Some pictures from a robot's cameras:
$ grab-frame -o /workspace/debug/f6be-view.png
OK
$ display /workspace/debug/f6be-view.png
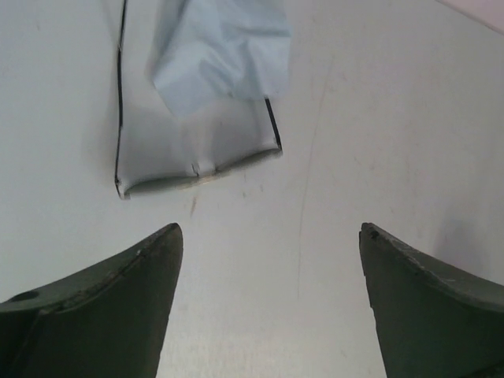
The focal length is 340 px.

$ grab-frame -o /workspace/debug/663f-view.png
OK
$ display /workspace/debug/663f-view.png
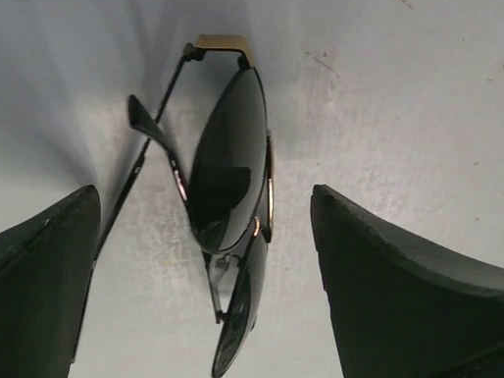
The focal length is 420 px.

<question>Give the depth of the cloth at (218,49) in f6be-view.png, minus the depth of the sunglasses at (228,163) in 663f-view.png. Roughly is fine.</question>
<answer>175mm</answer>
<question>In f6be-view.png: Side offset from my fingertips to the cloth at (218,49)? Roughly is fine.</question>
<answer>Left 46mm</answer>
